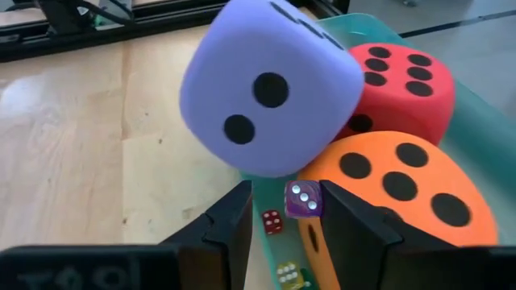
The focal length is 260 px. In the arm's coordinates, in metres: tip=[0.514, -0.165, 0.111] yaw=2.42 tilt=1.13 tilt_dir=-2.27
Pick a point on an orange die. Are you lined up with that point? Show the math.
Orange die: pixel (403, 193)
Going straight down, the gripper lands at: (284, 192)
Gap right in the image ≈ 0.059 m
Gap up in the image ≈ 0.010 m
Image right, in the arm's axes = (cos(yaw), sin(yaw)) = (cos(2.42), sin(2.42)) = (-0.751, 0.661)
Image up, in the arm's axes = (-sin(yaw), cos(yaw)) = (-0.661, -0.751)
Move = gap right × image right + gap up × image up = 0.059 × (-0.751, 0.661) + 0.010 × (-0.661, -0.751) = (-0.051, 0.031) m
New position = tip + move = (0.514, -0.165) + (-0.051, 0.031) = (0.463, -0.134) m
Length of the move = √((-0.051)² + 0.031²) = 0.060 m
Lined up (within 0.02 m)? 0.060 ≥ 0.02, so no
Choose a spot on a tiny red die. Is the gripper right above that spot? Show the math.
Tiny red die: pixel (272, 221)
Going straight down, the gripper lands at: (284, 192)
Gap right in the image ≈ -0.005 m
Gap up in the image ≈ 0.034 m, ignoring height (the point only appears below the landing spot because of the viewpoint)
Image right, in the arm's axes = (cos(yaw), sin(yaw)) = (cos(2.42), sin(2.42)) = (-0.751, 0.661)
Image up, in the arm's axes = (-sin(yaw), cos(yaw)) = (-0.661, -0.751)
Move = gap right × image right + gap up × image up = -0.005 × (-0.751, 0.661) + 0.034 × (-0.661, -0.751) = (-0.019, -0.029) m
New position = tip + move = (0.514, -0.165) + (-0.019, -0.029) = (0.495, -0.194) m
Length of the move = √((-0.019)² + (-0.029)²) = 0.035 m
Lined up (within 0.02 m)? 0.035 ≥ 0.02, so no
